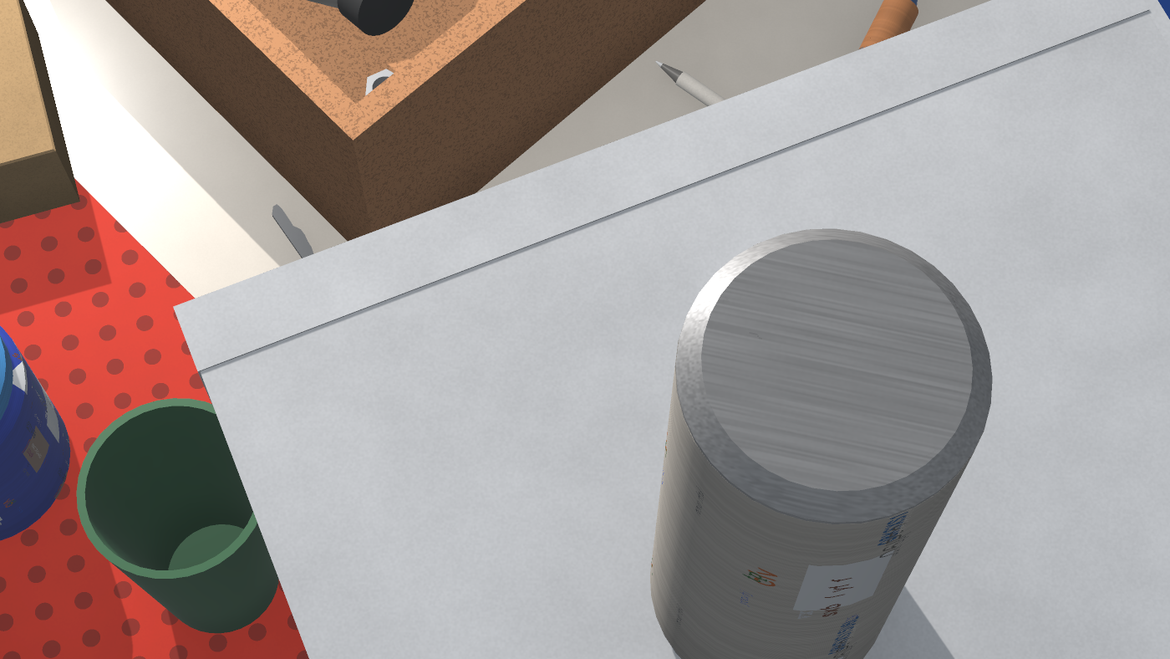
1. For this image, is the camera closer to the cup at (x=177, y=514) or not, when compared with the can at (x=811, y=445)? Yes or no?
no
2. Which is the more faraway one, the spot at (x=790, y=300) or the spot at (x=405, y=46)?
spot at (x=405, y=46)
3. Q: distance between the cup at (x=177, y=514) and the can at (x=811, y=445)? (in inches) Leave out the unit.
20.8
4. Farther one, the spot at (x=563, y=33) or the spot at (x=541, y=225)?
spot at (x=563, y=33)
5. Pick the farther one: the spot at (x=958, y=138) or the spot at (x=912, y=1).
spot at (x=912, y=1)
